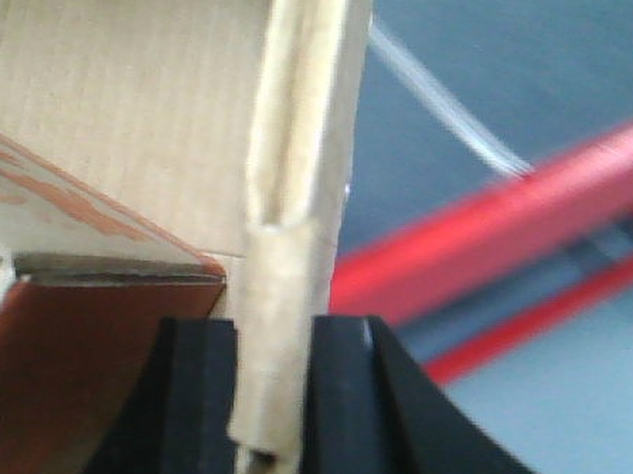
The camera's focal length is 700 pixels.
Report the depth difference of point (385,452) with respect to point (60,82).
Roughly -18.1 centimetres.

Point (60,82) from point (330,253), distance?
I get 19.2 centimetres.

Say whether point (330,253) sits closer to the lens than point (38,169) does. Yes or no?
yes

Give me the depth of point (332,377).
Looks like 9.2 centimetres.

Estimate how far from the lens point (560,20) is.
Its depth is about 68.8 centimetres.

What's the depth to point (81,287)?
Estimated at 12.3 centimetres.

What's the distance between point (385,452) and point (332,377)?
The distance is about 1.2 centimetres.

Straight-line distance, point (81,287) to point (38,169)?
Just about 13.3 centimetres.

